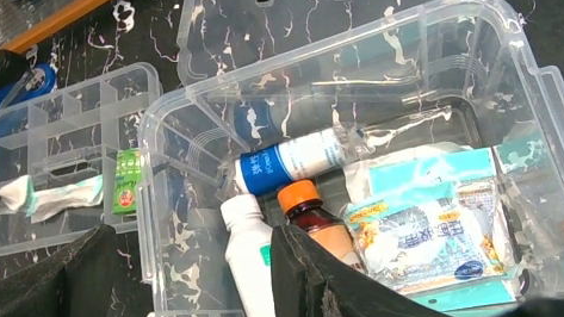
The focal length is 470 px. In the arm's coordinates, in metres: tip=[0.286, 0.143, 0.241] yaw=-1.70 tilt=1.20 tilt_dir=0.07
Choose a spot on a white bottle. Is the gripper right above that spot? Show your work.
White bottle: pixel (247, 254)
Spot straight below the gripper: (336, 276)
Error right in the picture ≈ -0.052 m
Error up in the picture ≈ 0.015 m
Picture right, in the arm's axes = (cos(yaw), sin(yaw)) = (cos(-1.70), sin(-1.70)) = (-0.129, -0.992)
Picture up, in the arm's axes = (-sin(yaw), cos(yaw)) = (0.992, -0.129)
Move = error right × picture right + error up × picture up = -0.052 × (-0.129, -0.992) + 0.015 × (0.992, -0.129) = (0.022, 0.050) m
Target = tip + move = (0.286, 0.143) + (0.022, 0.050) = (0.308, 0.193) m
Length of the move = √(0.022² + 0.050²) = 0.055 m
Lined up (within 0.02 m)? 0.055 ≥ 0.02, so no
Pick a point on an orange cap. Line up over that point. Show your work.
Orange cap: pixel (303, 191)
Spot straight below the gripper: (336, 276)
Error right in the picture ≈ -0.013 m
Error up in the picture ≈ 0.059 m
Picture right, in the arm's axes = (cos(yaw), sin(yaw)) = (cos(-1.70), sin(-1.70)) = (-0.129, -0.992)
Picture up, in the arm's axes = (-sin(yaw), cos(yaw)) = (0.992, -0.129)
Move = error right × picture right + error up × picture up = -0.013 × (-0.129, -0.992) + 0.059 × (0.992, -0.129) = (0.060, 0.005) m
Target = tip + move = (0.286, 0.143) + (0.060, 0.005) = (0.346, 0.148) m
Length of the move = √(0.060² + 0.005²) = 0.060 m
Lined up already (within 0.02 m)? 0.060 ≥ 0.02, so no
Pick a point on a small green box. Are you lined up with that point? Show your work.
Small green box: pixel (128, 159)
Spot straight below the gripper: (336, 276)
Error right in the picture ≈ -0.170 m
Error up in the picture ≈ 0.107 m
Picture right, in the arm's axes = (cos(yaw), sin(yaw)) = (cos(-1.70), sin(-1.70)) = (-0.129, -0.992)
Picture up, in the arm's axes = (-sin(yaw), cos(yaw)) = (0.992, -0.129)
Move = error right × picture right + error up × picture up = -0.170 × (-0.129, -0.992) + 0.107 × (0.992, -0.129) = (0.128, 0.155) m
Target = tip + move = (0.286, 0.143) + (0.128, 0.155) = (0.414, 0.298) m
Length of the move = √(0.128² + 0.155²) = 0.201 m
Lined up (within 0.02 m)? 0.201 ≥ 0.02, so no
